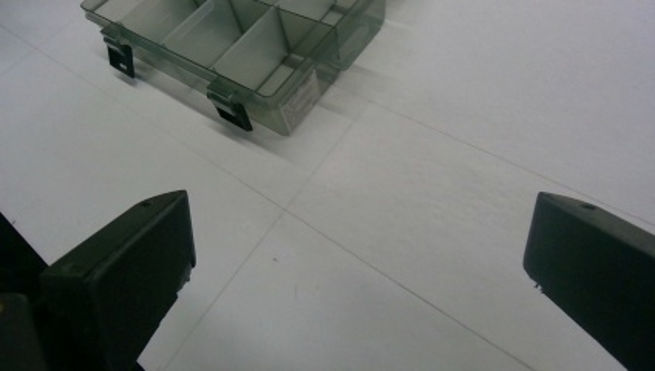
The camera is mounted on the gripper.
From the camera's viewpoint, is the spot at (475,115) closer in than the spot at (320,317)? No
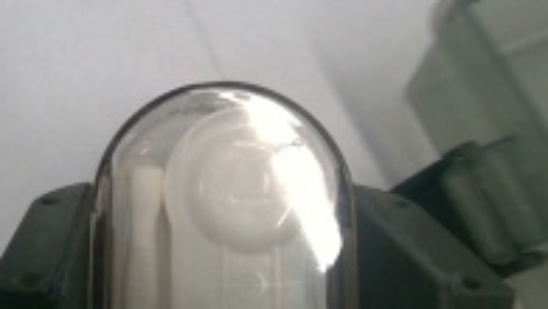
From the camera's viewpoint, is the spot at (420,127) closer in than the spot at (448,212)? No
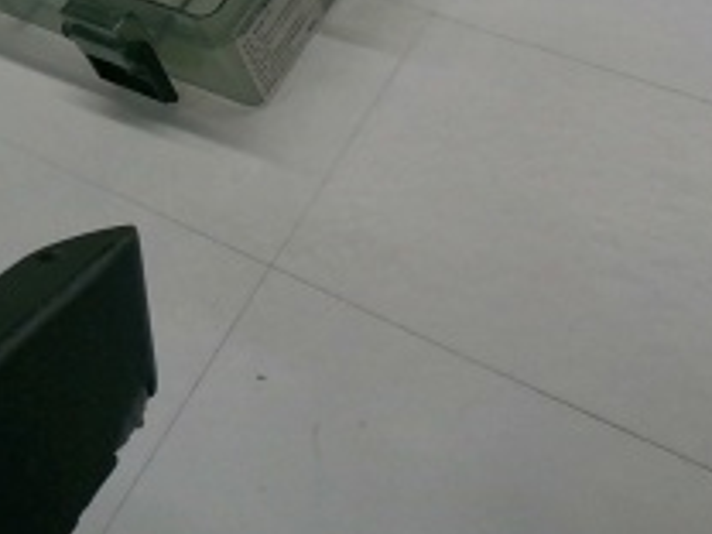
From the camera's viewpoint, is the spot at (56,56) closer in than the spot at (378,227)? No
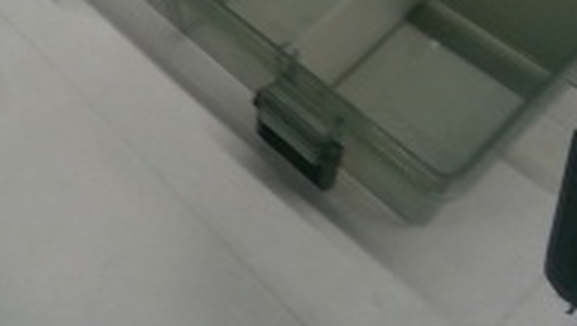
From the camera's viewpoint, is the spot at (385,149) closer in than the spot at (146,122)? Yes
